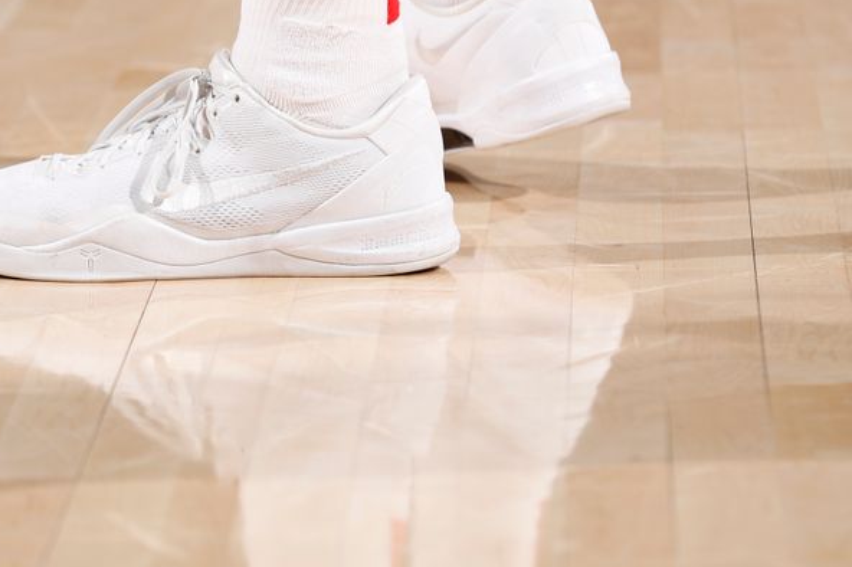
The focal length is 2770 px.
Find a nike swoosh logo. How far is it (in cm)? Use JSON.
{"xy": [242, 186], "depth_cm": 159.9}
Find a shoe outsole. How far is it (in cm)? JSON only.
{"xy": [209, 258], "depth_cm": 160.6}
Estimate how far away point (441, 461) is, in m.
1.389
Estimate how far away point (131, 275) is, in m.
1.607
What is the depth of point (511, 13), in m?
1.713
